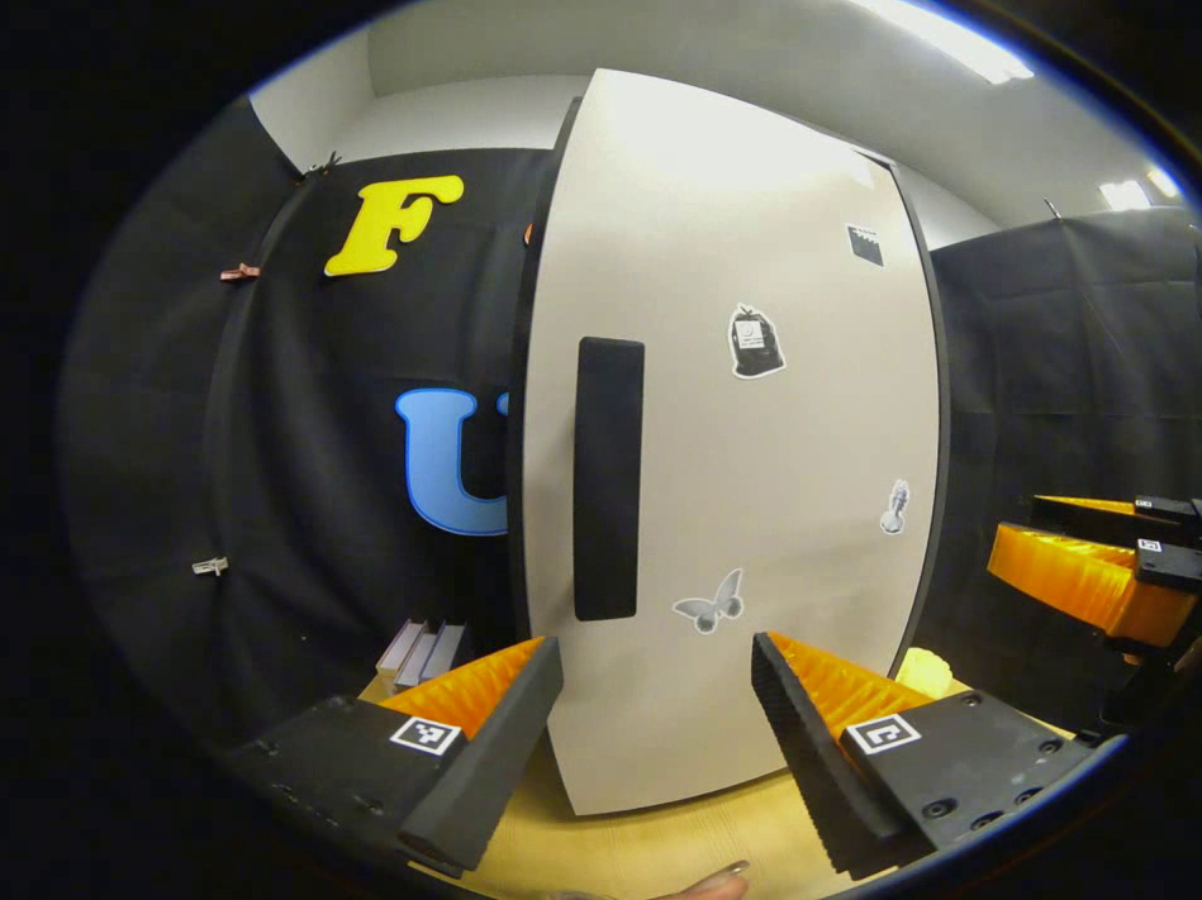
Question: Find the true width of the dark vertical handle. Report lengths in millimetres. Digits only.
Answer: 41

